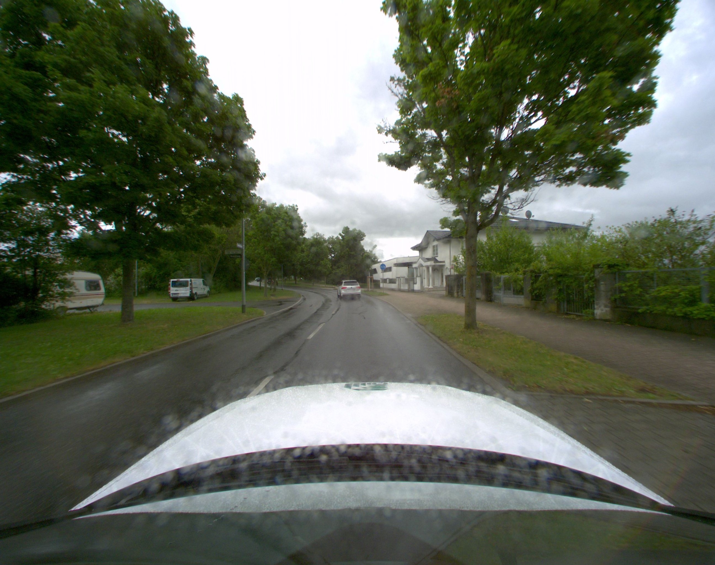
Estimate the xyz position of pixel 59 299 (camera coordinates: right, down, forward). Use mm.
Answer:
(-12958, 775, 11429)

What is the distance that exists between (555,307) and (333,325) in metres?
8.15

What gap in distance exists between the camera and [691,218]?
7124mm

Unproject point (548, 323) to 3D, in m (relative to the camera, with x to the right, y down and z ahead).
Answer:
(5.47, 1.23, 7.86)

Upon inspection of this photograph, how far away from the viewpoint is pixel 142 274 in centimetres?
2794

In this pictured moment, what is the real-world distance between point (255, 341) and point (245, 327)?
9.57 feet

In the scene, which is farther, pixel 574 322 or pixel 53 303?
pixel 53 303

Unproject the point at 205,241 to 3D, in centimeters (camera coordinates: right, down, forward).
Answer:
(-734, -183, 1249)

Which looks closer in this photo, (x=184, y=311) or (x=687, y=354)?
(x=687, y=354)

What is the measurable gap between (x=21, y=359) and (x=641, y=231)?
15.4 m

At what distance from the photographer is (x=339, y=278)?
79.1m

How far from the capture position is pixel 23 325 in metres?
9.18

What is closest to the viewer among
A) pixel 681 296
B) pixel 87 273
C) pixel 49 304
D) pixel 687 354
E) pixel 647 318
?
pixel 687 354

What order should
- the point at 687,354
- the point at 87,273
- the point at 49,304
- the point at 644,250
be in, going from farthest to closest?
the point at 87,273, the point at 49,304, the point at 644,250, the point at 687,354

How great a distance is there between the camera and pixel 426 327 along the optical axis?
8.31 metres

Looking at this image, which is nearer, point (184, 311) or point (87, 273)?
point (184, 311)

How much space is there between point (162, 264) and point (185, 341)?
15.9 feet

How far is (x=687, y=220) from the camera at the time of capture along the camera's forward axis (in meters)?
7.26

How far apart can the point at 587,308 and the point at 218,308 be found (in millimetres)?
16188

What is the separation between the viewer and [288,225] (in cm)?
2485

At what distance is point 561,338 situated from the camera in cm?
602

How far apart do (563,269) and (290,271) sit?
2521 inches

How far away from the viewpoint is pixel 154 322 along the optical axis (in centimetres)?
963
